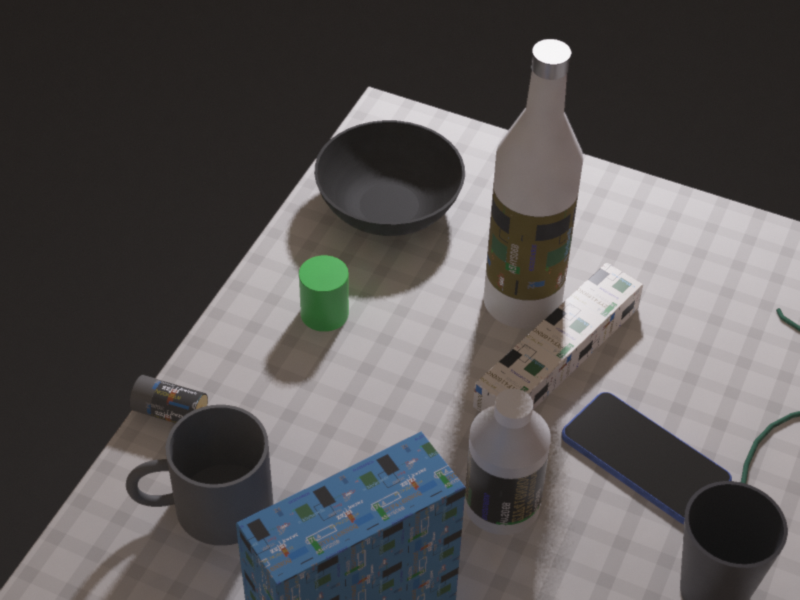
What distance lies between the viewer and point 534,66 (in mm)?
1210

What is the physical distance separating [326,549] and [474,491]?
0.817ft

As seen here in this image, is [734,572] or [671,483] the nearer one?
[734,572]

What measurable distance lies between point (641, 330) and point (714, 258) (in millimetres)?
126

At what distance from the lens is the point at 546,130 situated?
1.246 meters

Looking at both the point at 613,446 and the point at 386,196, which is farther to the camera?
the point at 386,196

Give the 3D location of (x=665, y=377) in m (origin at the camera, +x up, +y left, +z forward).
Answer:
(-0.071, -0.244, 1.369)

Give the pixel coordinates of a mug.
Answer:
(212, 459)

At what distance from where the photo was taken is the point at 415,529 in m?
1.043

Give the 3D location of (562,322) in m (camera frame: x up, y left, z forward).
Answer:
(-0.021, -0.149, 1.365)

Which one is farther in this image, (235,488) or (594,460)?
(594,460)

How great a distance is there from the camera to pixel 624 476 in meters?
1.285

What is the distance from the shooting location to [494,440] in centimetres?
118.1

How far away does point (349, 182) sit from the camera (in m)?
1.518

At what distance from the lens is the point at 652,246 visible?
1480mm

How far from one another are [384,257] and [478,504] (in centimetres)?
32.2

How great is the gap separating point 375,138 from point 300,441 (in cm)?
36.6

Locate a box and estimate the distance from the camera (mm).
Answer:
(563,338), 1352 mm

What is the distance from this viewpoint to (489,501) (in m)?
1.222
